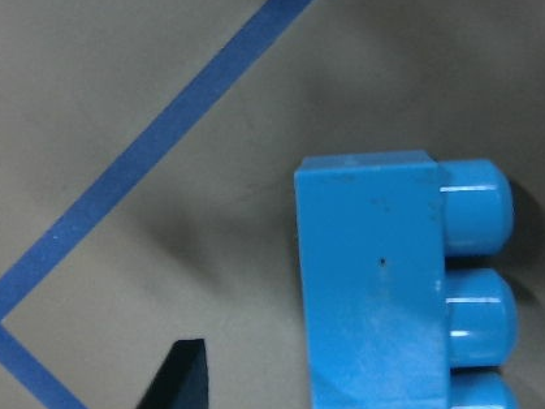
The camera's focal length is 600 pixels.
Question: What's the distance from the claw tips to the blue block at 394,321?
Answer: 9 mm

